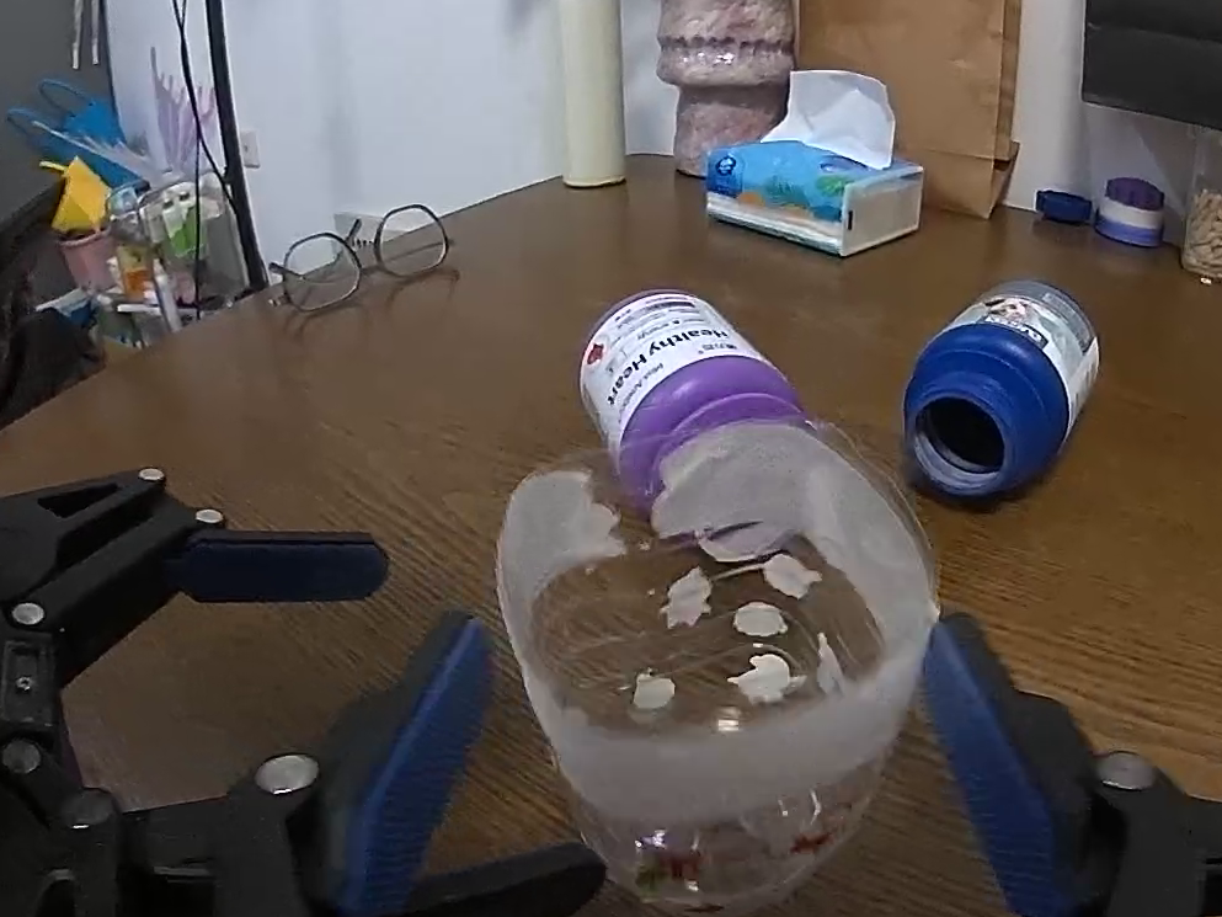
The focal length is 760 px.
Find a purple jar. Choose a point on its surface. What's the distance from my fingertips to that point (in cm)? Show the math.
Where the fingertips would meet: at (713, 628), depth ≈ 12.9 cm
Purple jar: at (667, 369), depth ≈ 23.0 cm
Ahead = object depth − fingertip depth = 23.0 − 12.9 = 10.1 cm
Right of the fingertips ≈ -1.3 cm
Down from the fingertips ≈ -5.2 cm
Total distance = √(ahead² + right² + down²) = √(10.1² + (-1.3)² + (-5.2)²) = 11.4 cm
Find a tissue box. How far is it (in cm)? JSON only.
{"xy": [796, 192], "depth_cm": 50.3}
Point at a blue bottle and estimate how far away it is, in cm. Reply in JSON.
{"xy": [996, 398], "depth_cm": 23.5}
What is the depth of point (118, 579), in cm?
10.8
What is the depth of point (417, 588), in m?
0.232
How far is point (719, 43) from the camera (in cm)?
62.6
